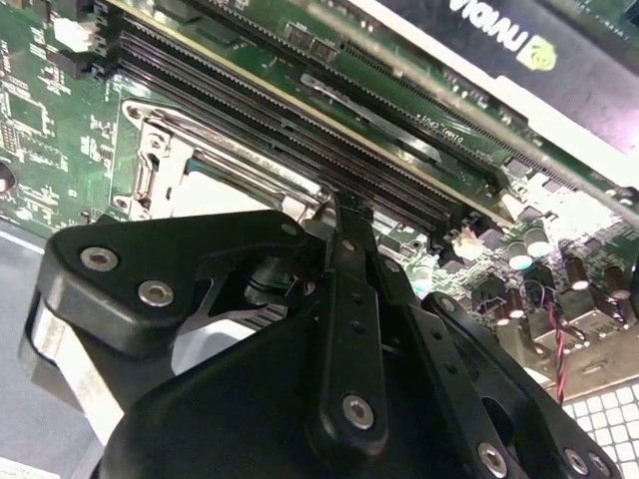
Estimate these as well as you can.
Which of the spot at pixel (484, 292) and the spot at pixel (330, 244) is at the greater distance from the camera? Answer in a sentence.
The spot at pixel (484, 292), it's more distant.

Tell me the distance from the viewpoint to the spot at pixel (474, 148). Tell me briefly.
Close to 13.4 cm.

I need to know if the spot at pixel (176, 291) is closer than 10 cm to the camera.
yes

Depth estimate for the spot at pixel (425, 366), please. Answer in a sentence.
The spot at pixel (425, 366) sits about 8.1 cm away.

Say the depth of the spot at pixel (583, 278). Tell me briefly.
Somewhere near 15.1 cm.

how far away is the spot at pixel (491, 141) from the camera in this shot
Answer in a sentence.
I'd say 13.1 cm.

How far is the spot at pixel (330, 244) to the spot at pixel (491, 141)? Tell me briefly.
Best guess: 6.6 cm.

